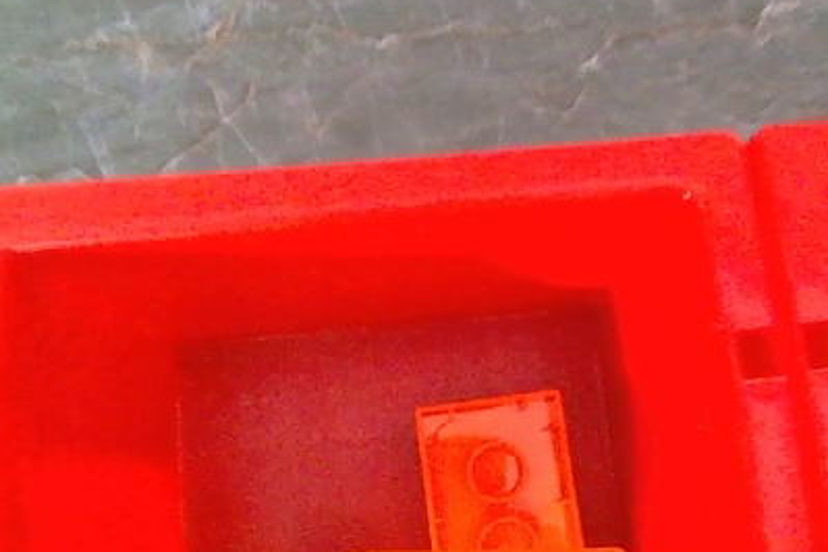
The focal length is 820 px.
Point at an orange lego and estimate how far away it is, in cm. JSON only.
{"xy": [501, 492], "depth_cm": 17.4}
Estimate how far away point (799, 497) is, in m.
0.114
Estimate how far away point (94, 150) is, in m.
0.198
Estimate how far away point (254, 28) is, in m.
0.207
